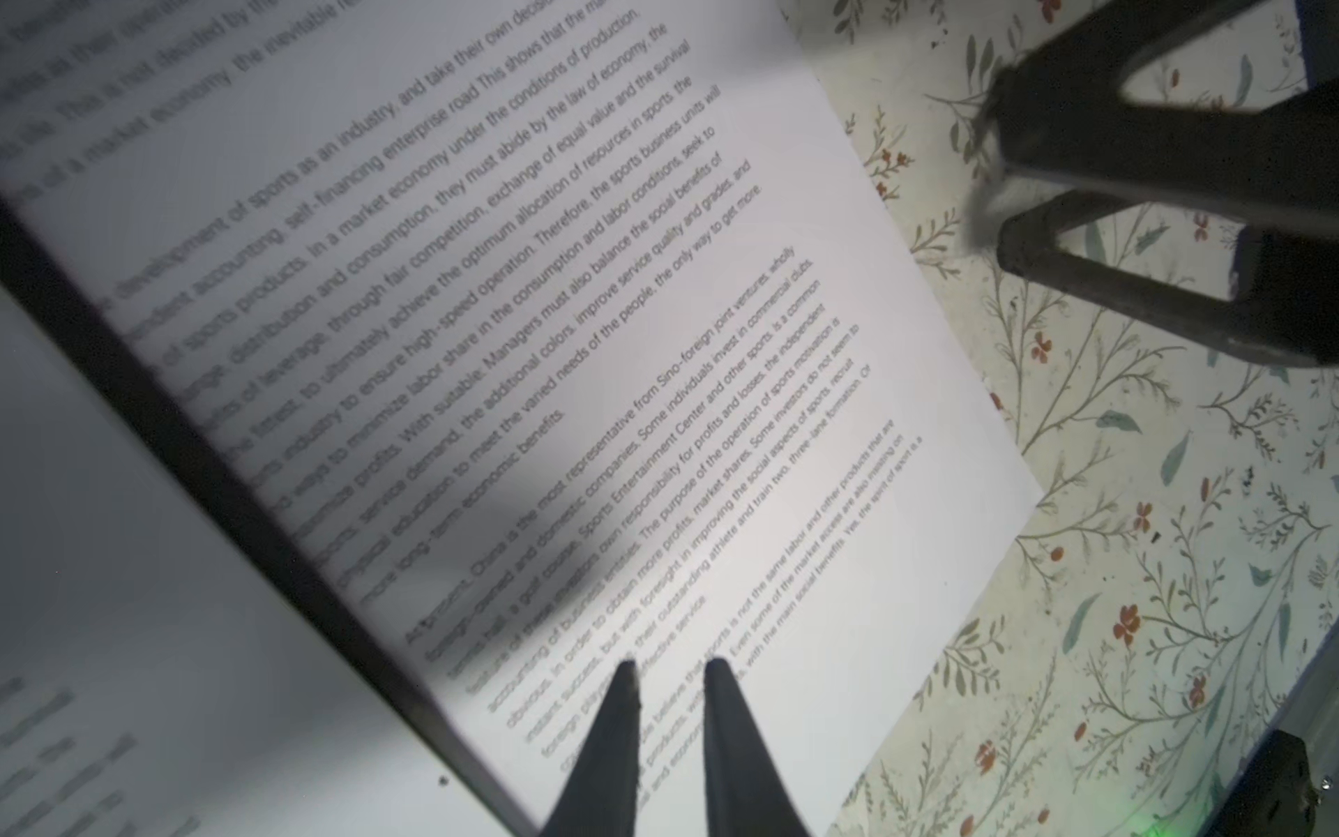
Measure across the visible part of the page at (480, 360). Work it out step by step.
Physical span ≈ 17.5 cm
Edge pixels: (284, 526), (814, 80)
Span in pixels = √((814 − 284)² + (526 − 80)²) = 693 px
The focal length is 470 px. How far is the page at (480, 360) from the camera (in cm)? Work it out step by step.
Depth = focal length × physical span ÷ span in pixels = 470 × 17.5 ÷ 693 = 11.9 cm
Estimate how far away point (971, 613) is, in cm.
17.6
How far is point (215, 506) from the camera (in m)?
0.09
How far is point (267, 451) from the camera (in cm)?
9.7
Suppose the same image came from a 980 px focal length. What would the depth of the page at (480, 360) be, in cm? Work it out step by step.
Depth = focal length × physical span ÷ span in pixels = 980 × 17.5 ÷ 693 = 24.7 cm
